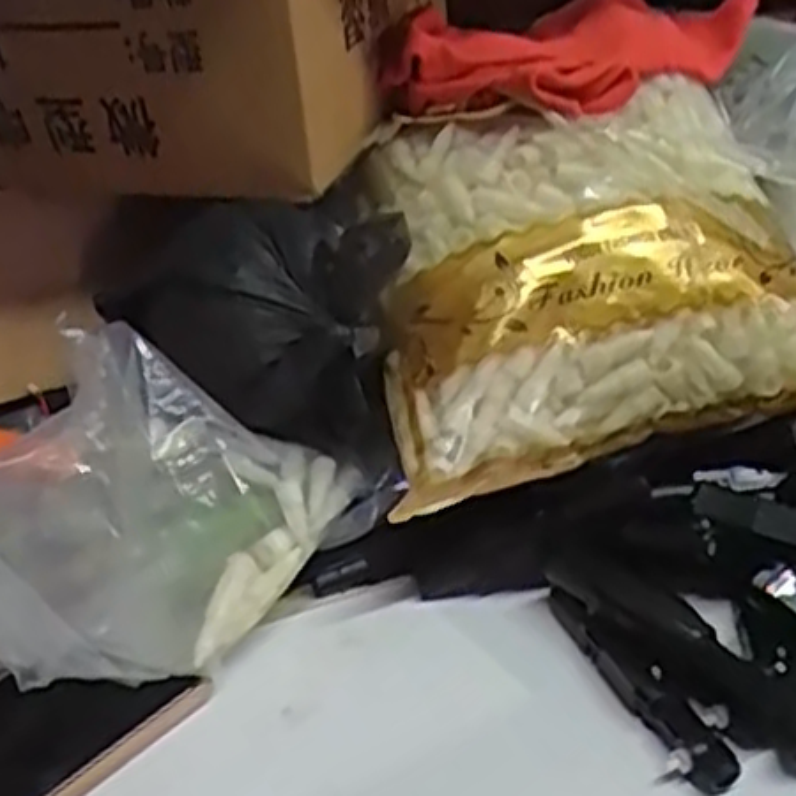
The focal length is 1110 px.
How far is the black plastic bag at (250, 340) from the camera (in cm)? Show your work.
Edges: (94, 256), (402, 256)
True size ≈ 15.9 cm
Apparent size = 402 − 94 = 308 px
Depth = focal length × true size / apparent size = 1110 × 15.9 / 308 = 57.3 cm
